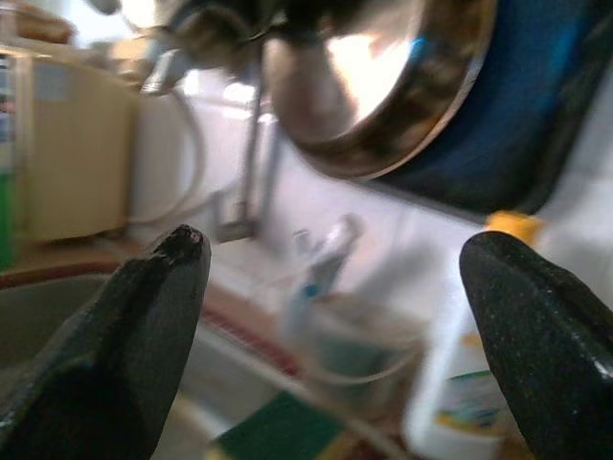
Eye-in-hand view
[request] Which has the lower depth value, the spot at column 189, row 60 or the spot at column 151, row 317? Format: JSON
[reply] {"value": "spot at column 151, row 317"}
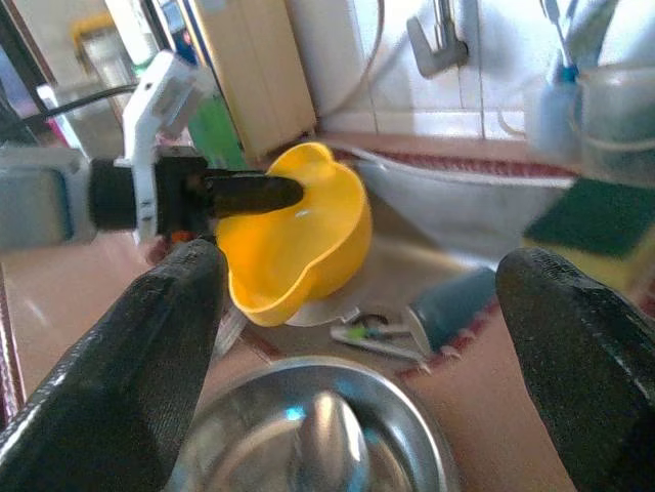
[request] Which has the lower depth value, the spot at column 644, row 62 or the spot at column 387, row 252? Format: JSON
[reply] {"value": "spot at column 644, row 62"}
